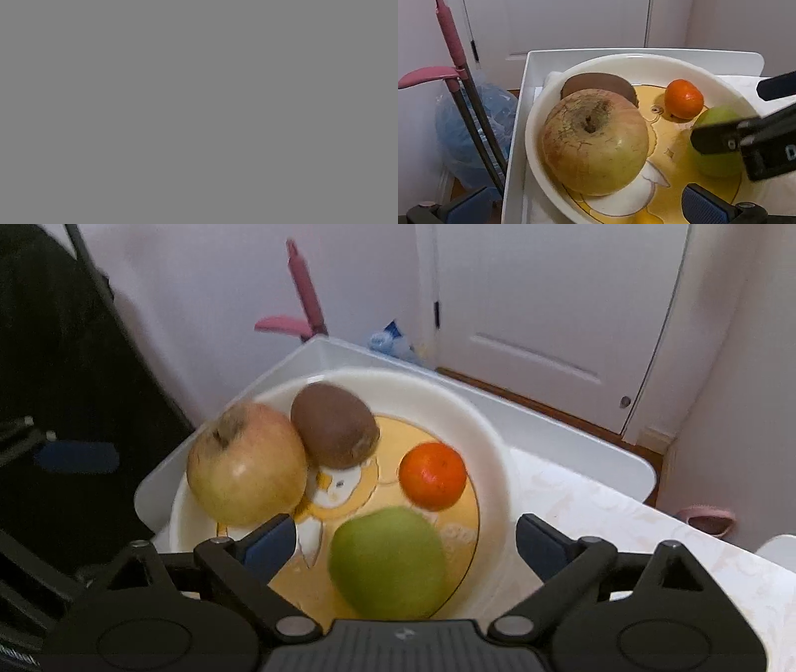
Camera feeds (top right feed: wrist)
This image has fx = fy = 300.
- Is the width of the large yellowish apple at (595, 142) above 10 cm? Yes or no?
- no
